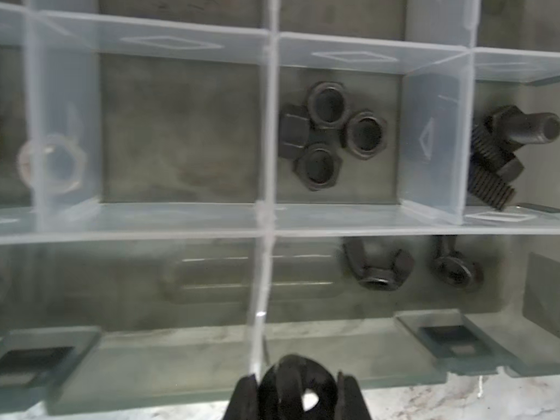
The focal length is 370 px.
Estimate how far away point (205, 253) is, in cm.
18.1
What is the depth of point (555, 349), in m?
0.18
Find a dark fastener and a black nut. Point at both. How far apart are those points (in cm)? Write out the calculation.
Dark fastener: at (325, 101), depth ≈ 17.3 cm
Black nut: at (365, 135), depth ≈ 17.9 cm
Offset across the image ≈ 2.4 cm
Depth offset = 17.9 - 17.3 = 0.6 cm
Distance = sqrt(offset across the image^2 + depth offset^2) = sqrt(2.4^2 + 0.6^2) = 2.5 cm
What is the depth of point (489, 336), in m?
0.18
